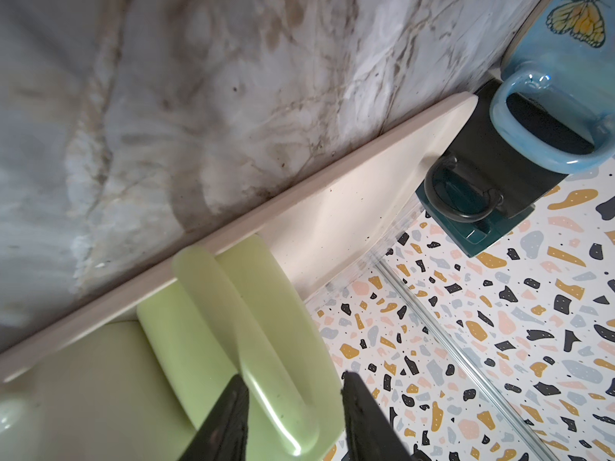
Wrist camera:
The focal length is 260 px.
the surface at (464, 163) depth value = 0.258 m
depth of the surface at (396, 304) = 0.924 m
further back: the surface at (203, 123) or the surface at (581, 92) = the surface at (581, 92)
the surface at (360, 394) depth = 0.079 m
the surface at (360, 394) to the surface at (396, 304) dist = 0.920 m
